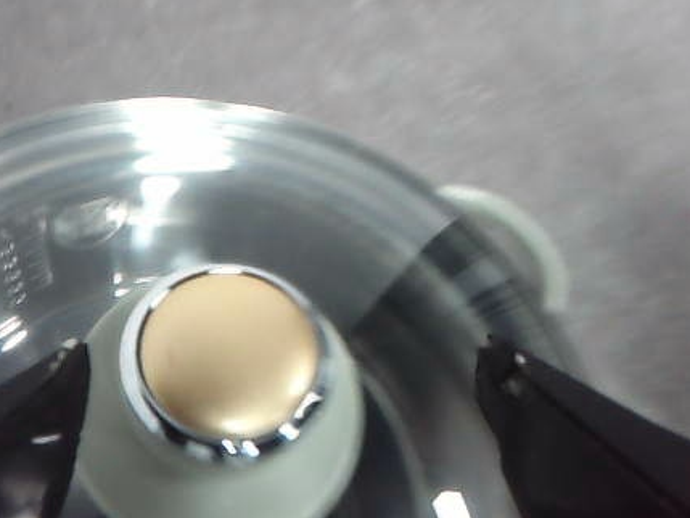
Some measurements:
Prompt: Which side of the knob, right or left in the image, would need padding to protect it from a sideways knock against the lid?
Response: Left

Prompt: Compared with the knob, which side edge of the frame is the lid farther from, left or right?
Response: Right

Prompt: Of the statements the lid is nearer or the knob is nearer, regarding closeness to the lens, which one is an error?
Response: The lid is nearer

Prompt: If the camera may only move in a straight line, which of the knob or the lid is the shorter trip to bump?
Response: The knob

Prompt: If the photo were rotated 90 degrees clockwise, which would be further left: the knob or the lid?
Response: The knob

